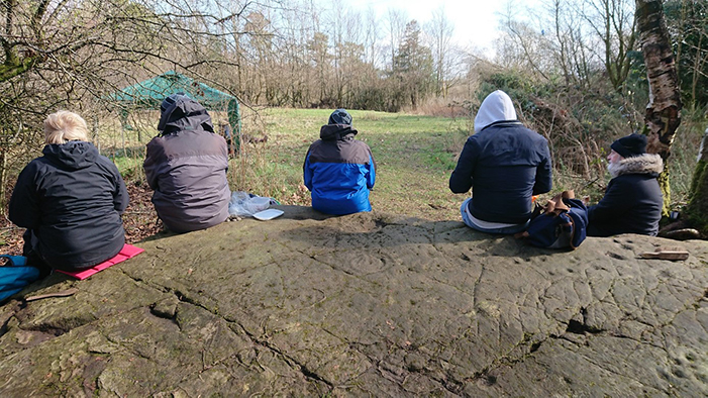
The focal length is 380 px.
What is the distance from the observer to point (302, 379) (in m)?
2.01

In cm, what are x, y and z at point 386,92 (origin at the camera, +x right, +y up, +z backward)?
(302, 997, -3559)

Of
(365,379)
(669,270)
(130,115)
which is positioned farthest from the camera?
(130,115)

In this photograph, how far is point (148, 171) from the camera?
12.3ft

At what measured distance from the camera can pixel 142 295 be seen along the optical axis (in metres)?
2.80

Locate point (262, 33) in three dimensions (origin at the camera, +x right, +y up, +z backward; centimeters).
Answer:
(-140, 252, -580)

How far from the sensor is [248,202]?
4.76 meters

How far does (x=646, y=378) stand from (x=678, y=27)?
33.7ft

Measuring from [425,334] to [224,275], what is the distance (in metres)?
1.64

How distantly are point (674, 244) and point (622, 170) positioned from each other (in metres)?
0.77

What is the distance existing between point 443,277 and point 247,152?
5159 millimetres

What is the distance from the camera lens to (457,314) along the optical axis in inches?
97.6

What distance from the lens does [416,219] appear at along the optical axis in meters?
4.27

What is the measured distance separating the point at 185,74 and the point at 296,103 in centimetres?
2824

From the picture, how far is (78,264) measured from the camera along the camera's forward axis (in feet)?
9.76

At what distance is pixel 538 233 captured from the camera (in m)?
3.23

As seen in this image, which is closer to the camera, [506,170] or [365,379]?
[365,379]

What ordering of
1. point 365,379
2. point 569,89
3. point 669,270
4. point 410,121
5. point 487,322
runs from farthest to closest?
point 410,121, point 569,89, point 669,270, point 487,322, point 365,379

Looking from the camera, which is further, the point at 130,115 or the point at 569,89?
the point at 569,89

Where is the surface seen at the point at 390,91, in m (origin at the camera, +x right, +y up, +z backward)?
(3.39, 10.04, -35.53)

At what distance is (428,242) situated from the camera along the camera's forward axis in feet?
11.5

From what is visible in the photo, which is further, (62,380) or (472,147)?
(472,147)

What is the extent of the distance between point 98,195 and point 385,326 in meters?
2.48
